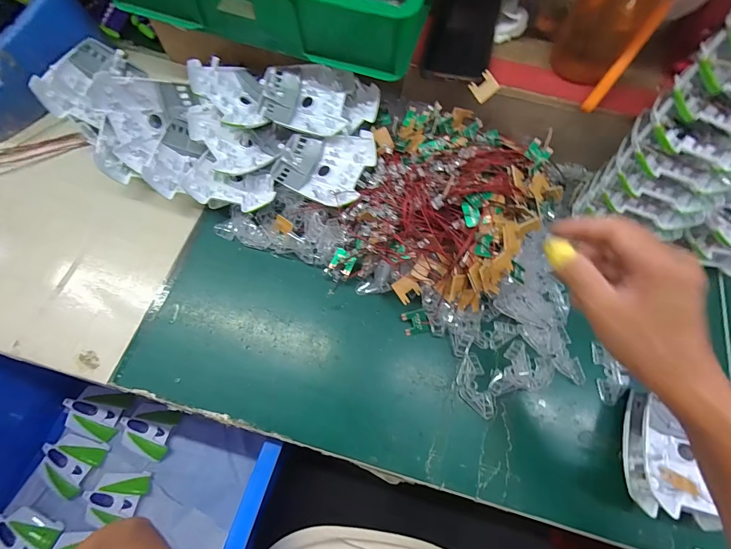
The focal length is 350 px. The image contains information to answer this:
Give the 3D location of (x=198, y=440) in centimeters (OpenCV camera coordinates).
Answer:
(-32.3, 32.2, 67.1)

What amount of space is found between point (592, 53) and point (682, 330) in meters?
0.35

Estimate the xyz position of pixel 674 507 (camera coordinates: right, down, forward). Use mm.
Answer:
(266, 201, 299)

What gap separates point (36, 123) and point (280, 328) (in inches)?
17.17

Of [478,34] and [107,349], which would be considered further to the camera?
[478,34]

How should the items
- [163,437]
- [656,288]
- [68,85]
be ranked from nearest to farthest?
1. [656,288]
2. [68,85]
3. [163,437]

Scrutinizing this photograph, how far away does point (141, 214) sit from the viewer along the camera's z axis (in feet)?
1.39

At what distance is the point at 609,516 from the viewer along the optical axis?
0.33 metres

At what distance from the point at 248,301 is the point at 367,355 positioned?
147mm

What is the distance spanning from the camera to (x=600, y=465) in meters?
0.35

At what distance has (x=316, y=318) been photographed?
388 mm

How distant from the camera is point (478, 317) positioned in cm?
38.2

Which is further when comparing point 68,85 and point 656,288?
point 68,85

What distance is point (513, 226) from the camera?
0.36m

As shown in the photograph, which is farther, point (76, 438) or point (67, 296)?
point (76, 438)

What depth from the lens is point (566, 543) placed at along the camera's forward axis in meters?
0.80

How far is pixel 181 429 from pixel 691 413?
756 millimetres

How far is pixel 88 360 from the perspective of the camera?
355 mm

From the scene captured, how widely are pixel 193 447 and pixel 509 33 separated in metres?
0.84

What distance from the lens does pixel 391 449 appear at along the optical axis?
1.119 ft

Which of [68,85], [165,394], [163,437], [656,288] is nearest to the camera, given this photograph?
[656,288]

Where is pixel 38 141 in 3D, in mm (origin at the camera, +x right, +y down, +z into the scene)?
(-443, -180, 469)

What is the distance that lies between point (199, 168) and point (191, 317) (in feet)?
0.56
